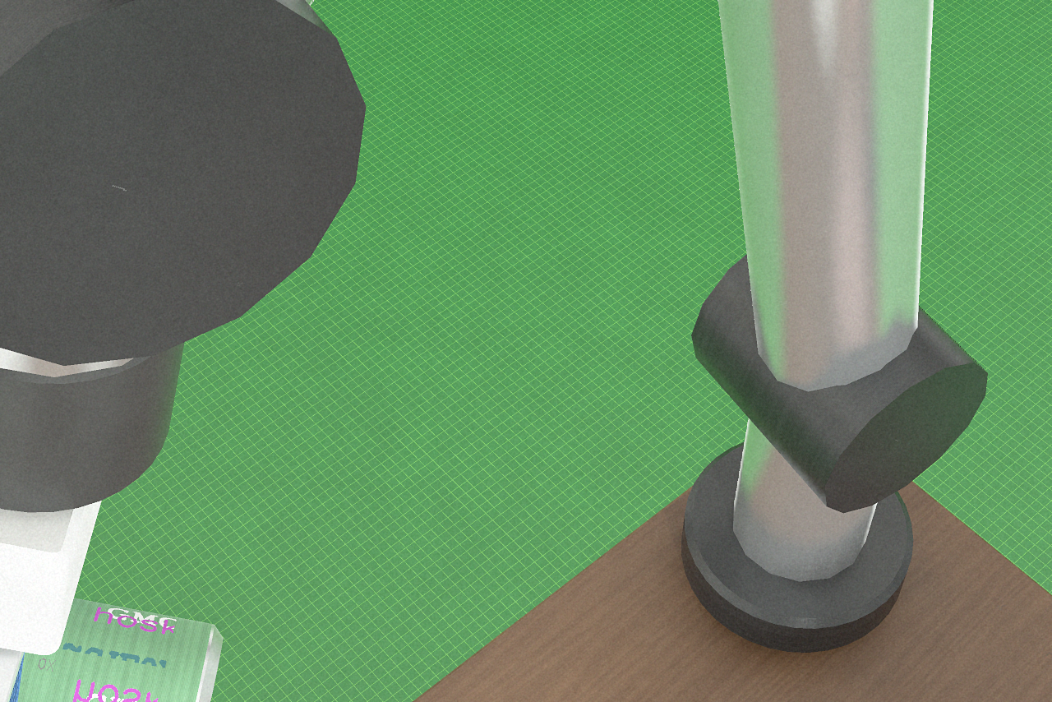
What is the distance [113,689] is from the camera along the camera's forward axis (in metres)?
0.526

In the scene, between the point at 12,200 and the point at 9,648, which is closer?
the point at 12,200

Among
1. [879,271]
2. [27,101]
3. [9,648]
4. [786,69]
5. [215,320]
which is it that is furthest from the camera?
[879,271]

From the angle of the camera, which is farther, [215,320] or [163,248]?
[215,320]

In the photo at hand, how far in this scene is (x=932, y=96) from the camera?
2205 millimetres

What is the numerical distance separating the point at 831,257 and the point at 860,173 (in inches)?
2.01

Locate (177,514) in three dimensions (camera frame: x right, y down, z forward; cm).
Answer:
(-40.2, 18.9, 178.8)

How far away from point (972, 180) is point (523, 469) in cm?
76.5

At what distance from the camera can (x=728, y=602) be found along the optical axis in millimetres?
824

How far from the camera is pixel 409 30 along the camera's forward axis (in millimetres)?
2309

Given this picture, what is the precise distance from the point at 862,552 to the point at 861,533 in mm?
32

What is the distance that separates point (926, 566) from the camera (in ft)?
2.857

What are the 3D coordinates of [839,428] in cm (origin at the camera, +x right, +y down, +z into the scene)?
(13.8, 3.4, 68.2)

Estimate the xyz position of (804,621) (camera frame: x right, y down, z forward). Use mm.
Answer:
(146, 141, 813)

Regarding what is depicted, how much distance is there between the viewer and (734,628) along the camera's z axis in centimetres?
83.9

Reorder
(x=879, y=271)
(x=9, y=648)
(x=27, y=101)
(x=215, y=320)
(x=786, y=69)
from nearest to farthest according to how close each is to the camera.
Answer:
1. (x=27, y=101)
2. (x=215, y=320)
3. (x=9, y=648)
4. (x=786, y=69)
5. (x=879, y=271)

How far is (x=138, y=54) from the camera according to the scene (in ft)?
0.949

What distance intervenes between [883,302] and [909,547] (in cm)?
24.8

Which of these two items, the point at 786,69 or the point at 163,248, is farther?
the point at 786,69

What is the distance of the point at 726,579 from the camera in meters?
0.828

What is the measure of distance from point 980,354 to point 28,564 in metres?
1.658

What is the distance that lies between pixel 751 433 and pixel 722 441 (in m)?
1.078

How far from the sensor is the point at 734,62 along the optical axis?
0.540 metres
